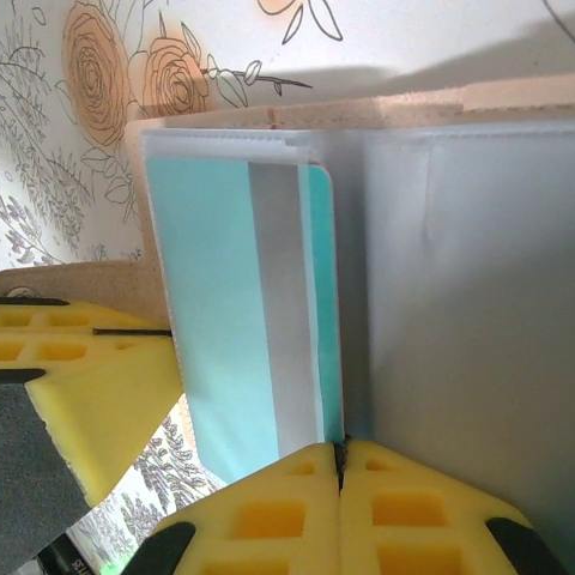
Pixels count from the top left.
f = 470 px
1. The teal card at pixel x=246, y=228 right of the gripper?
nope
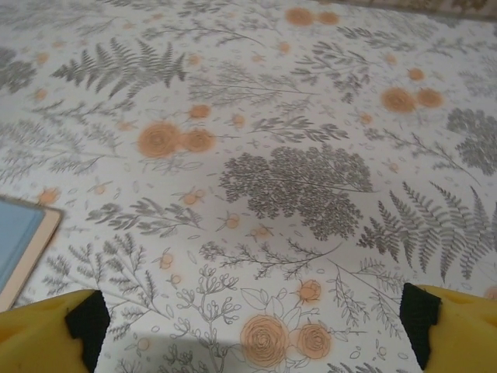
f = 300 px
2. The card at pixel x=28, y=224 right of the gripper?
nope
